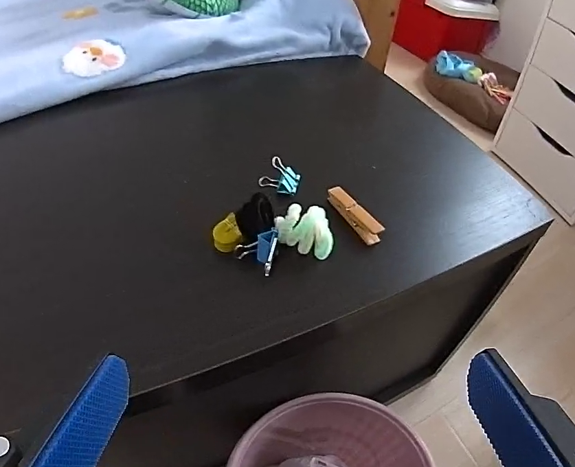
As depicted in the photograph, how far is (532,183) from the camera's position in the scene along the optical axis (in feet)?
3.532

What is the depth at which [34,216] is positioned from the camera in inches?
12.52

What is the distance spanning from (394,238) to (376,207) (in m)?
0.037

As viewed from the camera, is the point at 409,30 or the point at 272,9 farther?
the point at 409,30

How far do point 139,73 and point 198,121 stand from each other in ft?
0.416

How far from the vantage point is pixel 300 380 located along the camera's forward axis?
1.280 ft

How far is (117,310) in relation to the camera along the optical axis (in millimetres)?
267

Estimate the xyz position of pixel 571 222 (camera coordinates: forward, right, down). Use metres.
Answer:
(0.984, 0.788, -0.033)

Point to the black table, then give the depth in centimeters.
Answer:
[128, 270], 29.1 centimeters

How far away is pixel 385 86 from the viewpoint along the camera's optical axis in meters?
0.538

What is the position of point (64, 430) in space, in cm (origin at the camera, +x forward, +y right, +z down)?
(7.3, -4.7, 4.1)

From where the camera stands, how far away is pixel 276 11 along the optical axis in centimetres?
57.0

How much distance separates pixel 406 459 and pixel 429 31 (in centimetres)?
159.3

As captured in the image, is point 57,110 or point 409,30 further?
point 409,30

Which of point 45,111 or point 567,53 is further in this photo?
point 567,53

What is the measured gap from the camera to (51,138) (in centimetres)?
39.8

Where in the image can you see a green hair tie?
(308, 232)

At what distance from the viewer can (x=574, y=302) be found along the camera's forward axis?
797 mm

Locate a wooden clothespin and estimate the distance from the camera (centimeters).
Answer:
(358,221), 33.2 centimeters

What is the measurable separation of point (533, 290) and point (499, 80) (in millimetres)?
927
